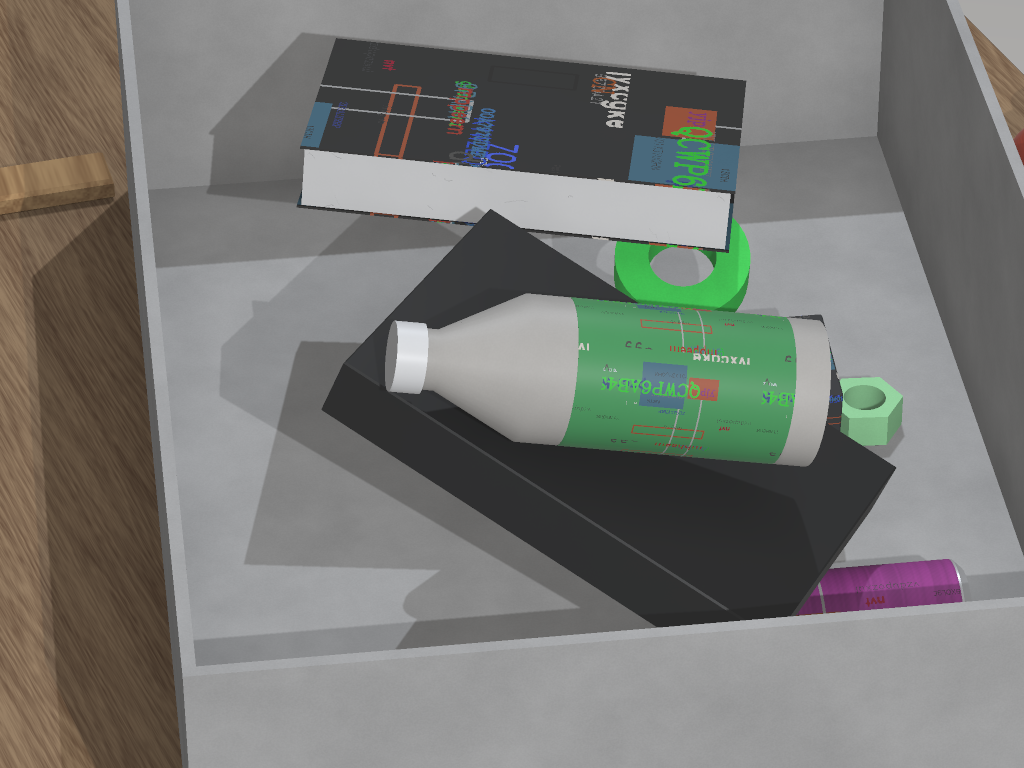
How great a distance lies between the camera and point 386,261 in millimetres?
2224

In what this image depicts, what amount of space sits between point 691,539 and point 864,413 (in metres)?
0.244

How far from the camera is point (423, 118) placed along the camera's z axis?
6.736ft

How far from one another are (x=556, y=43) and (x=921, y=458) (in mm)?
320

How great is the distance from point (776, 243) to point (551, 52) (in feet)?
0.503

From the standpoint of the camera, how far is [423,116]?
6.743 ft

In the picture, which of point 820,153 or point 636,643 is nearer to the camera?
point 636,643

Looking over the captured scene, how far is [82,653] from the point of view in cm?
198.0

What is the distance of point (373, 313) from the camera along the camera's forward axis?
2.187m

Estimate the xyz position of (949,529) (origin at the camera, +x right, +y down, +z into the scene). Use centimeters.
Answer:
(20.4, 6.8, 204.4)

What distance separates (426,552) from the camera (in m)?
2.033

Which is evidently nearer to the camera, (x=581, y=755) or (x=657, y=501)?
(x=581, y=755)

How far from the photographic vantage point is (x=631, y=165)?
6.635 ft

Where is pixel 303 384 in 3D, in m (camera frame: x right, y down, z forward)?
(-0.102, 0.000, 2.140)

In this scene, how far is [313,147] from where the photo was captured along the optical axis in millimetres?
2013

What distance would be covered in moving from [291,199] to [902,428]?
36.2 cm

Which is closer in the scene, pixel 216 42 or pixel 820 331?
pixel 820 331

